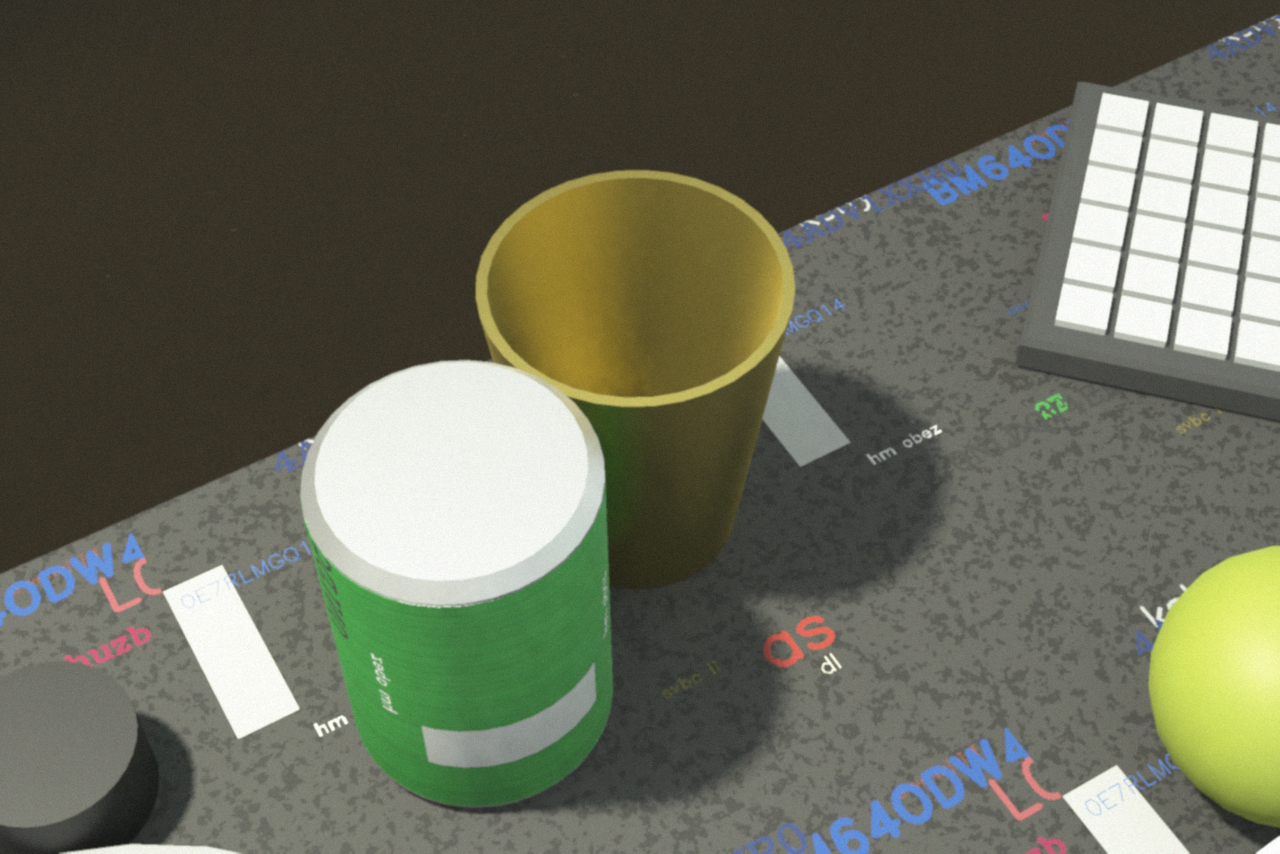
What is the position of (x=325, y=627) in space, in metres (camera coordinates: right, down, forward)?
(-0.093, 0.059, 0.564)

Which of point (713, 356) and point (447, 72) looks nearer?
point (713, 356)

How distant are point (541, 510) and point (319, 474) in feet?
0.181

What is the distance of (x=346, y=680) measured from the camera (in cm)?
51.1

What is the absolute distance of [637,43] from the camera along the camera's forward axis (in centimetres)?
80.5

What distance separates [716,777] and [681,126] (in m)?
0.398

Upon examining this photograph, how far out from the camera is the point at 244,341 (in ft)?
2.649

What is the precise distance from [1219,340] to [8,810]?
38.7 centimetres

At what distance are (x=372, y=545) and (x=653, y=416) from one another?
0.082 metres

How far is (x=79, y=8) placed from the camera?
651 millimetres

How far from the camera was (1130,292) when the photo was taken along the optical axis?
623 mm

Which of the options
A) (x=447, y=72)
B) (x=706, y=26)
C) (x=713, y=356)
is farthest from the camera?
(x=706, y=26)

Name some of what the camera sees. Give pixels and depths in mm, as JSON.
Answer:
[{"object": "can", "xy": [466, 577], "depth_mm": 443}]

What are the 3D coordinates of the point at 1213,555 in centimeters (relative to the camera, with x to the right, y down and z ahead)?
(17.3, 3.9, 57.8)

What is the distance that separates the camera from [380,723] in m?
0.504

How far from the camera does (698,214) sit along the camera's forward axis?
0.537 meters

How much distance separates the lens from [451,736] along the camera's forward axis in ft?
1.616

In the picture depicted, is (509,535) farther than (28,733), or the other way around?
(28,733)
